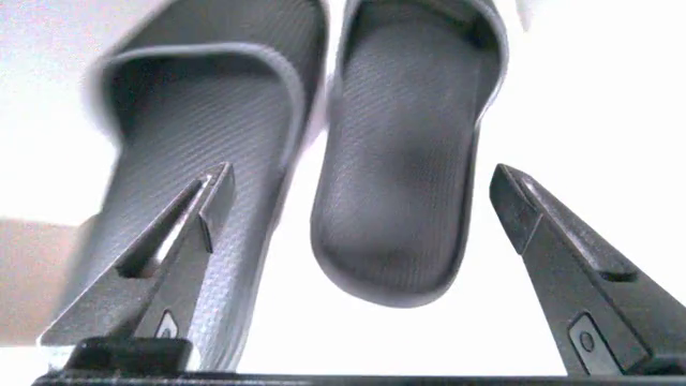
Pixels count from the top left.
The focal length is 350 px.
Operator: how far the point at 572,324 from the point at 101,321
A: 10.1 cm
B: 37.1 cm
C: 71.1 cm
D: 19.4 cm
Robot: A
Operator: I need the actual distance from the point at 549,277 to the point at 145,294, not the on-screen one.
A: 9.5 cm
B: 20.6 cm
C: 30.2 cm
D: 14.0 cm
Robot: A
Operator: Would you say the point at 558,279 lies more than 4 cm from where the camera is?
A: Yes
B: No
Robot: A
Operator: When you look at this picture and think about how far things are from the camera, which would you say is nearer, the point at 101,321 or the point at 549,277?
A: the point at 549,277
B: the point at 101,321
Robot: B
Operator: the depth at the point at 145,294?
A: 3.3 cm
B: 6.9 cm
Robot: B
Operator: The point at 558,279 and the point at 580,343: distance (cm)?
Robot: 1.5 cm
Operator: Guess how far the point at 572,324 is from the lens.
A: 3.2 cm
B: 8.2 cm
C: 2.0 cm
D: 5.1 cm
Robot: B
Operator: So how far away from us is the point at 626,312 in this picture?
A: 2.2 cm
B: 6.7 cm
C: 1.2 cm
D: 3.8 cm
Robot: B
